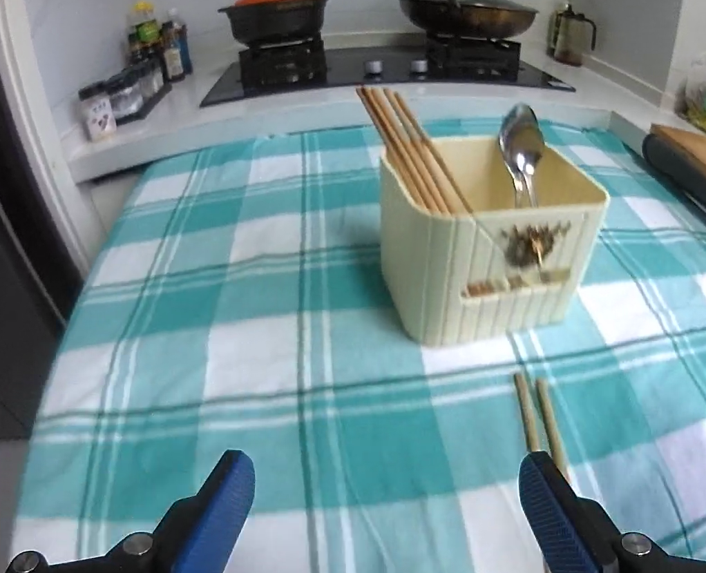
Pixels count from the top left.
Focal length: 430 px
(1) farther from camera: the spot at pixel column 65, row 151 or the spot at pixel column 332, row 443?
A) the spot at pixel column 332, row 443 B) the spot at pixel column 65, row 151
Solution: B
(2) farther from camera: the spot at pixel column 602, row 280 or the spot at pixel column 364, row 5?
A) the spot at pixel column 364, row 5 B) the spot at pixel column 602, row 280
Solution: A
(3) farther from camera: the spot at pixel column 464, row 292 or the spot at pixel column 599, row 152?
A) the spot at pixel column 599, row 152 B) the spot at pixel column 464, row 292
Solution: A
